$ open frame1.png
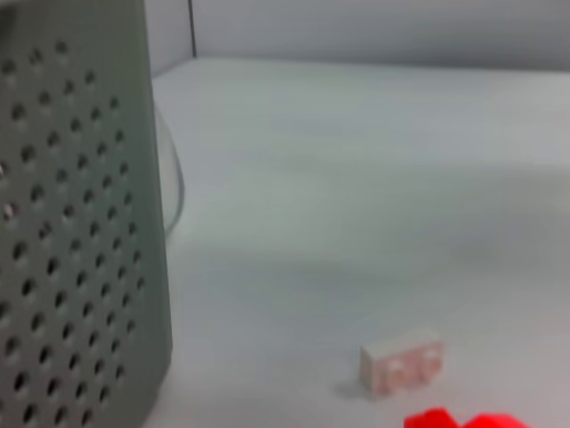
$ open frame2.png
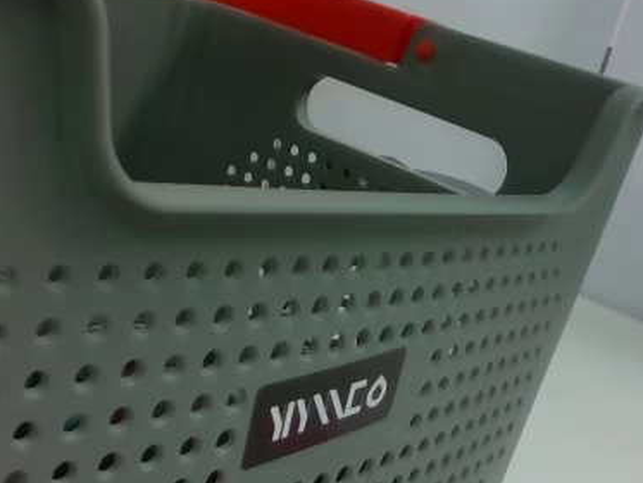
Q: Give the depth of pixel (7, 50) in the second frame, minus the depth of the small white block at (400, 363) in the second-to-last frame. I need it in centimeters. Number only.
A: -9.7
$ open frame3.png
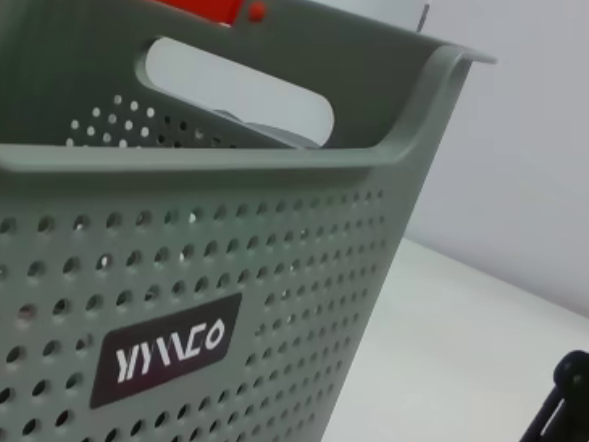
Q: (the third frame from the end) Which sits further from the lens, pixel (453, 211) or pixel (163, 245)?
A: pixel (453, 211)
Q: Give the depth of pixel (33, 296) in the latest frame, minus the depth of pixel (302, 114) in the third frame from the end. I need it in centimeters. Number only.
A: -34.3
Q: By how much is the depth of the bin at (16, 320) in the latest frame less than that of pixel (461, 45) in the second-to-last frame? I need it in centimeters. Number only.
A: 23.6
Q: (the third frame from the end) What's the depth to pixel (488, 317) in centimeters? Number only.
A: 29.8
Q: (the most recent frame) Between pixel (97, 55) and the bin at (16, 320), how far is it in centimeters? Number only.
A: 30.2
